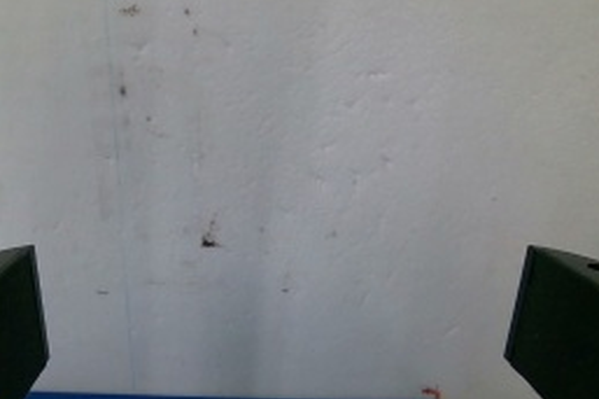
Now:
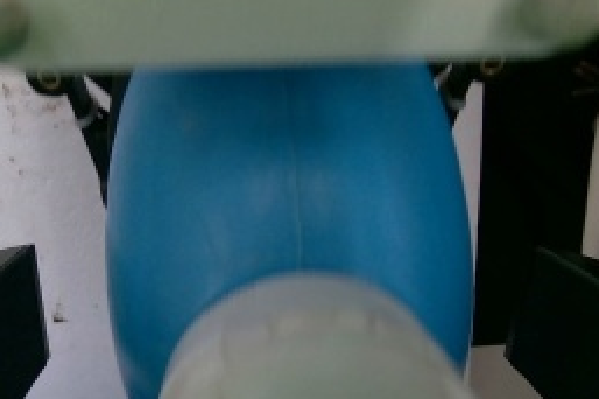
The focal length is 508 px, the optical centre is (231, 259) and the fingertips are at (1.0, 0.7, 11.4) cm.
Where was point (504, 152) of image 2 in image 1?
out of view
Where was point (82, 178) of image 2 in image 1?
[276, 48]
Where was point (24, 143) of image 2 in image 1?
out of view
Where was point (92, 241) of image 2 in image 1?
[273, 140]
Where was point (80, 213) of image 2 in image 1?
[264, 98]
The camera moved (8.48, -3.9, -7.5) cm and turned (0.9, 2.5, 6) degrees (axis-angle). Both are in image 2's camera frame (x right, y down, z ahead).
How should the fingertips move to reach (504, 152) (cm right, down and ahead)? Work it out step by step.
Same point in image 1: out of view, so can't triangulate
Estimated depth: about 31.4 cm
Right of the camera: about 17.1 cm
Down from the camera: about -6.6 cm
From the fingertips = (right, down, depth) - fingertips = (17.1, -6.6, 31.4) - (1.0, 0.7, 11.4) = (16.1, -7.3, 20.0) cm
Between the fingers? no
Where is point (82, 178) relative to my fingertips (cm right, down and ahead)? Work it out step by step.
Same point in image 1: (276, 48)
Lens distortion: small
Corrected for the turn = (276, 48) rotated by (-0.9, -2.5, -6) degrees = (232, 55)
Disparity in x = 232 - 82 = 150 px
Pixels from centre = 232 - 231 = 1 px
Depth = (focal length * move right - pixels from centre * move ahead) / disparity = (508 * 8.48 - 1 * (-7.5)) / 150 = (4307.84 - (-7.5)) / 150 = 4315.34 / 150 = 28.8 cm
Right of the camera = (x - centre x) * depth / focal length = (82 - 231) * 28.8 / 508 = -8.4 cm
Down from the camera = (y - centre y) * depth / focal length = (178 - 259) * 28.8 / 508 = -4.6 cm
From the fingertips = (right, down, depth) - fingertips = (-8.4, -4.6, 28.8) - (1.0, 0.7, 11.4) = (-9.4, -5.3, 17.4) cm
Between the fingers? no
